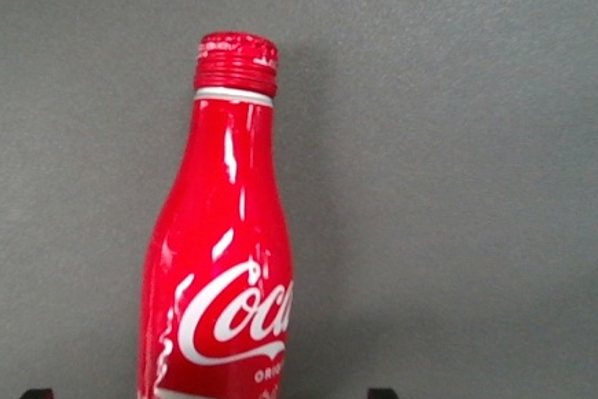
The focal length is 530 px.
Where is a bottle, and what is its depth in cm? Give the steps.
Position in the image: (219, 267)
Edges: (144, 286), (290, 297)
Size in pixels = sqrt((290 - 144)^2 + (297 - 286)^2) = 146 px
True size ≈ 4.8 cm
Depth = focal length * true size / size in pixels = 530 * 4.8 / 146 = 17.4 cm
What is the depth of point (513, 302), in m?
0.198
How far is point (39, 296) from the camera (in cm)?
22.1
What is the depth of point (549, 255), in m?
0.196
